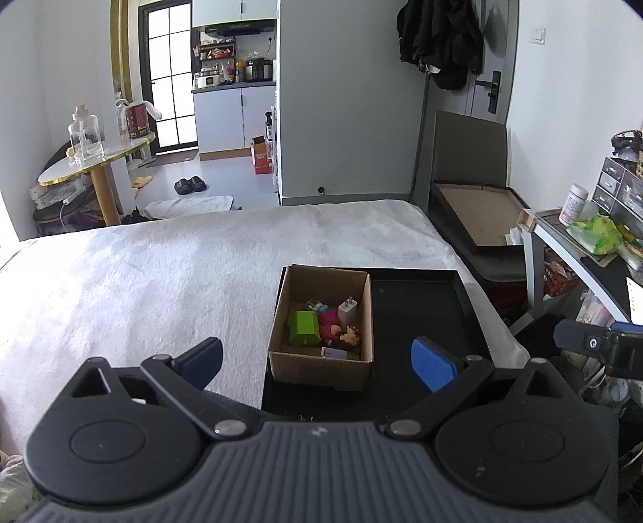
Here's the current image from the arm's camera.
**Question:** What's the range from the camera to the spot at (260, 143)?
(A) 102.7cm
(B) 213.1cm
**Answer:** (B) 213.1cm

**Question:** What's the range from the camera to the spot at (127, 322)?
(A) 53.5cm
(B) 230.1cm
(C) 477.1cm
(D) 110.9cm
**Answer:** (A) 53.5cm

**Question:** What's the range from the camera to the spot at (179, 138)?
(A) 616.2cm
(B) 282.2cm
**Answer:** (B) 282.2cm

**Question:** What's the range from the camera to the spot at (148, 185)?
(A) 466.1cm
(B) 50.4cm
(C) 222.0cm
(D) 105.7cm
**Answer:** (C) 222.0cm

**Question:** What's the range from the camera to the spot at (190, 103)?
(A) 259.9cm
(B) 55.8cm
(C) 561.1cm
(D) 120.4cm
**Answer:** (A) 259.9cm

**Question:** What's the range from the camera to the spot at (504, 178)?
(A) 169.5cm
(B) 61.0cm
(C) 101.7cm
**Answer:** (C) 101.7cm

